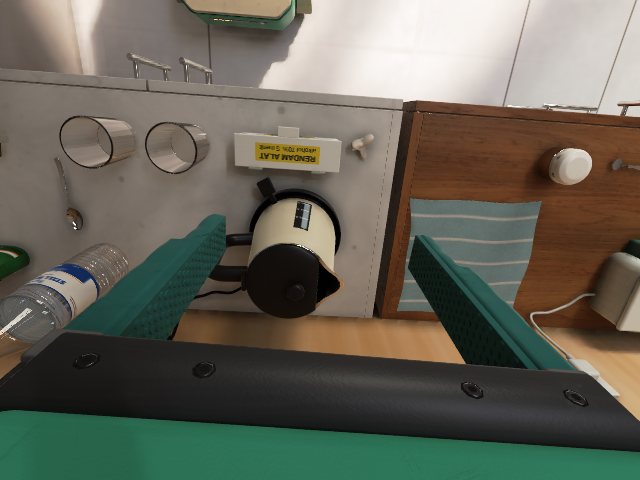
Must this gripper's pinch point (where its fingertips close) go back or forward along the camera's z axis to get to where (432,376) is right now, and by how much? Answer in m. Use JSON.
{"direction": "back", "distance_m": 0.134}

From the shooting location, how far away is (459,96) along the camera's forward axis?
1.325 m

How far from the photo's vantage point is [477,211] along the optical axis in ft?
2.121

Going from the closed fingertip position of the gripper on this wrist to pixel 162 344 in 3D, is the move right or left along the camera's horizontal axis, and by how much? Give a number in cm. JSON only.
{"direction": "left", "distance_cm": 3.6}

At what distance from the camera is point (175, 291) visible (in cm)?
12.9

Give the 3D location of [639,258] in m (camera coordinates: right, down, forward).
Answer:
(0.643, 0.037, 0.650)

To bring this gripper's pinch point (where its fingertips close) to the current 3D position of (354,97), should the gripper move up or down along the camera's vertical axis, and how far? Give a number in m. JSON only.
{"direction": "up", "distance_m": 0.253}

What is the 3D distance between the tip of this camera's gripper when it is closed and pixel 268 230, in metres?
0.297

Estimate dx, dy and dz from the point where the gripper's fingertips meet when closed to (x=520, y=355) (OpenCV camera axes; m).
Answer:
(0.064, 0.035, -0.105)

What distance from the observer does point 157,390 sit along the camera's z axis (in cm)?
6.2

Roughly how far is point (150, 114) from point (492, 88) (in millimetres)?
1309

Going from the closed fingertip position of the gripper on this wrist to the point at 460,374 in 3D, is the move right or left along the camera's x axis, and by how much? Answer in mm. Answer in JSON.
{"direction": "right", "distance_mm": 33}

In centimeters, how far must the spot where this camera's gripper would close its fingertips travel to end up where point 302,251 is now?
23.0

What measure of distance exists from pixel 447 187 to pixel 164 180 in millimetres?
546

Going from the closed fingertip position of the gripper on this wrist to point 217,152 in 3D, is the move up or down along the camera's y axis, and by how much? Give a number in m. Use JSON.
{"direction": "up", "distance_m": 0.164}

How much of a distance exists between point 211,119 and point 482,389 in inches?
24.02

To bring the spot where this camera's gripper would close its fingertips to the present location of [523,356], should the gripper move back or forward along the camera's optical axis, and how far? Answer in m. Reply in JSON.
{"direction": "back", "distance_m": 0.106}

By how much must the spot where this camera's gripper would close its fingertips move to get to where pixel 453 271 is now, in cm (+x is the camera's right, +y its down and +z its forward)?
(6.5, 1.4, -5.1)

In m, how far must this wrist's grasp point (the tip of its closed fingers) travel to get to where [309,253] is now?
0.231

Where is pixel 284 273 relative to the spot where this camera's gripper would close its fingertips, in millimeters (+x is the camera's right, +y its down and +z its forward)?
(-49, 44, 234)
